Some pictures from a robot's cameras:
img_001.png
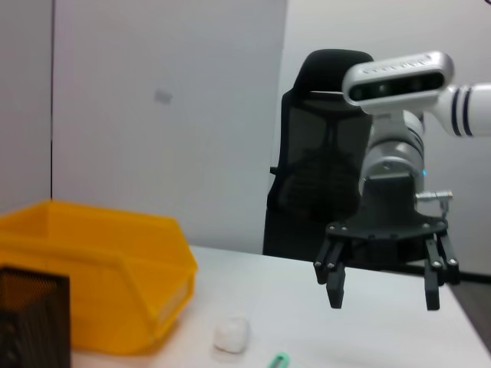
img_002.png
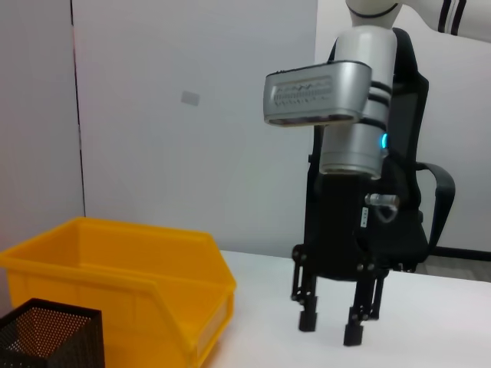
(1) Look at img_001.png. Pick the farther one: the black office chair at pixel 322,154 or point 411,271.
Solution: point 411,271
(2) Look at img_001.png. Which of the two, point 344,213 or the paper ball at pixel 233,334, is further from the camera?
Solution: point 344,213
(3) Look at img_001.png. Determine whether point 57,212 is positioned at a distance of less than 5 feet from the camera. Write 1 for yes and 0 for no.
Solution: 1
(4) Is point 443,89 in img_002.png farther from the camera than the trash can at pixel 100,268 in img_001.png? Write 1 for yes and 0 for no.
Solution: 1
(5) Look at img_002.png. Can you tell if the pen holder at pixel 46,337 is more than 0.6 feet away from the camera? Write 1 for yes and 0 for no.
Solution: 1
